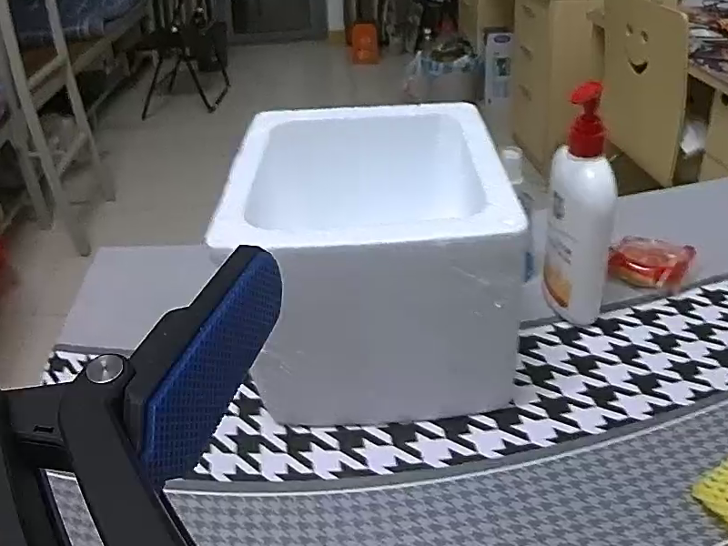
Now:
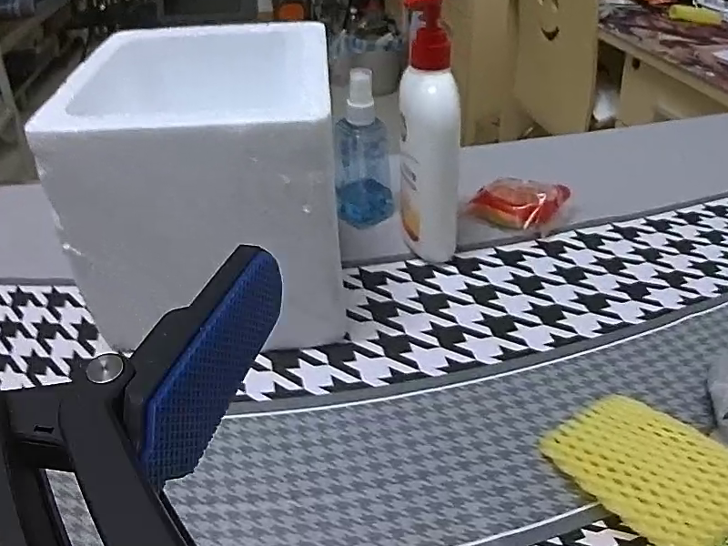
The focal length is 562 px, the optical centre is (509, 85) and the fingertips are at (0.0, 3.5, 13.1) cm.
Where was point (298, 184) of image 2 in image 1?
[496, 286]
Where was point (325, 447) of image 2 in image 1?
[506, 505]
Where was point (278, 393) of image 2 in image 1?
[454, 459]
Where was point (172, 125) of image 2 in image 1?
[372, 241]
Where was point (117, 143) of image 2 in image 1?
[314, 258]
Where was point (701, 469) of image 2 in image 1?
out of view
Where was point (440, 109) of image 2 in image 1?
[599, 193]
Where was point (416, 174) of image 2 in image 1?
[571, 249]
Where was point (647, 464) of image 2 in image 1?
out of view
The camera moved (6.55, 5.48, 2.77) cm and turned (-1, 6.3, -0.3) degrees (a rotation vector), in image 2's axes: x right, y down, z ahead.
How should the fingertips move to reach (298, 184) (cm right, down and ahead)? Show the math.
In image 1: (496, 286)
Lens distortion: too large to triangulate
Depth by eye ≈ 26.8 cm
Right of the camera ≈ -10.7 cm
Down from the camera ≈ 5.0 cm
Offset = (right, down, depth) − fingertips = (-10.7, 5.0, 26.8) − (0.0, 3.5, 13.1) = (-10.7, 1.5, 13.7) cm
Would the fingertips close on that exact spot? no
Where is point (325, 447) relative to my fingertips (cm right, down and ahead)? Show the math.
In image 1: (506, 505)
Lens distortion: too large to triangulate
Depth by eye ≈ 24.3 cm
Right of the camera ≈ -9.9 cm
Down from the camera ≈ 19.4 cm
Offset = (right, down, depth) − fingertips = (-9.9, 19.4, 24.3) − (0.0, 3.5, 13.1) = (-9.9, 15.9, 11.2) cm
Would the fingertips close on that exact spot? no
